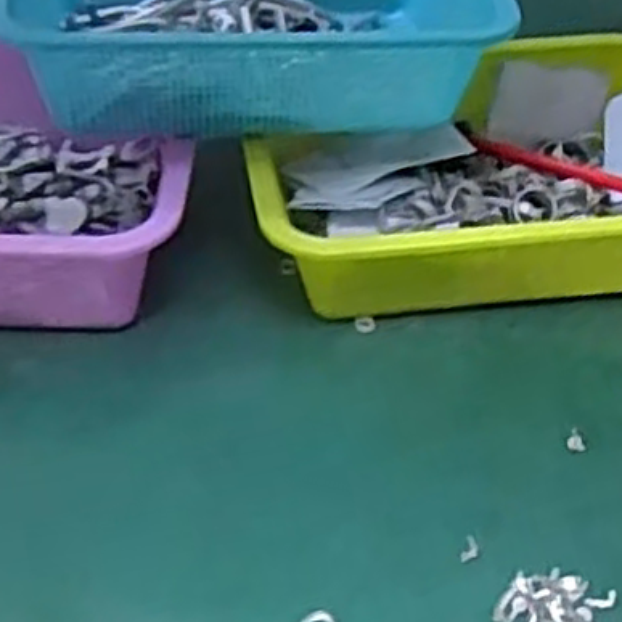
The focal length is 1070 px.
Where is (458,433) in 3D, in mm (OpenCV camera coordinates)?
(73, 61, 527)

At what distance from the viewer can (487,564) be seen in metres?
0.464

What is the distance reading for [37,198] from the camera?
631mm

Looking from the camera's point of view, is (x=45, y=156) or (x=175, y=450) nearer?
(x=175, y=450)

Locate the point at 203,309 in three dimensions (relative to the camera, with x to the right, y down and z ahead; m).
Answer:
(-0.059, 0.000, 0.595)

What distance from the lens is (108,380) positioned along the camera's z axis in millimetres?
562

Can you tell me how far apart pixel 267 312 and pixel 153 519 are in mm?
148

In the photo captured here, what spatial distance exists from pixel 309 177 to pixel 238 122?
64 mm

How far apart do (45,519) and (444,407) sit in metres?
0.202

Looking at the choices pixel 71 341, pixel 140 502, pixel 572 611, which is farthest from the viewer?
pixel 71 341

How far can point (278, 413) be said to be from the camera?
1.751 feet

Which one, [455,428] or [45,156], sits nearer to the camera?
[455,428]

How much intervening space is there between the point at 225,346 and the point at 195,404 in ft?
0.139

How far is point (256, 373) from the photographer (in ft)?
1.830

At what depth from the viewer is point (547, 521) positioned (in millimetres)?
485

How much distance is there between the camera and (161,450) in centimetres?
52.3

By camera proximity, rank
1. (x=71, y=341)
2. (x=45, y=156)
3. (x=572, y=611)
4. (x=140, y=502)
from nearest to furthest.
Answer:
1. (x=572, y=611)
2. (x=140, y=502)
3. (x=71, y=341)
4. (x=45, y=156)

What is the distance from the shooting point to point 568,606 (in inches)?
17.52

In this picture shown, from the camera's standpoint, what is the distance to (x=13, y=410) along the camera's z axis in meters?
0.548

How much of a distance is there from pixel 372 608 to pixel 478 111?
35.3 centimetres

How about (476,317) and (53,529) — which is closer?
(53,529)

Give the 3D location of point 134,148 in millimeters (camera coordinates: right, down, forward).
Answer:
(-110, -101, 684)

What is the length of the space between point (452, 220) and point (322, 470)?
0.182 metres
